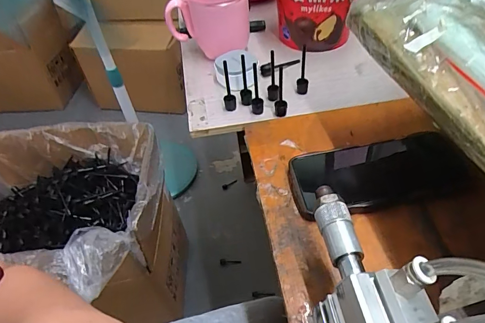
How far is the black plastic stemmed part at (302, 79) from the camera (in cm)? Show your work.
Opposite edges: (304, 44), (301, 95)
Physical span ≈ 6.3 cm
Span in the image = √((304 − 301)² + (95 − 44)²) = 51 px
Focal length ≈ 360 px
Distance from the camera = focal length × physical span / span in the image = 360 × 6.3 / 51 = 44.5 cm
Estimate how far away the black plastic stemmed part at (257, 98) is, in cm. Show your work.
Opposite edges: (256, 62), (256, 115)
Physical span ≈ 6.2 cm
Span in the image = 115 − 62 = 53 px
Distance from the camera = focal length × physical span / span in the image = 360 × 6.2 / 53 = 42.1 cm
